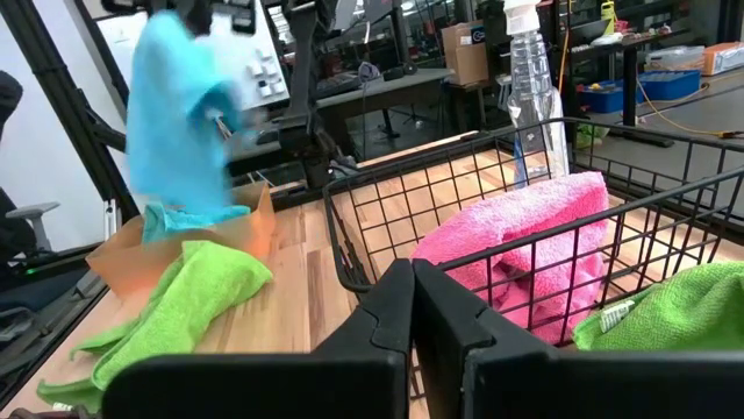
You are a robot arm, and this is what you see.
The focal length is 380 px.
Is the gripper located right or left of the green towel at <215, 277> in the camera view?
right
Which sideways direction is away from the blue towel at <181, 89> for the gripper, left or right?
right
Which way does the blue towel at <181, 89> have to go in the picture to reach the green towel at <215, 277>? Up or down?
down
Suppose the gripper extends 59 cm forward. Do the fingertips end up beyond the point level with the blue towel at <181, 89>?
Yep.
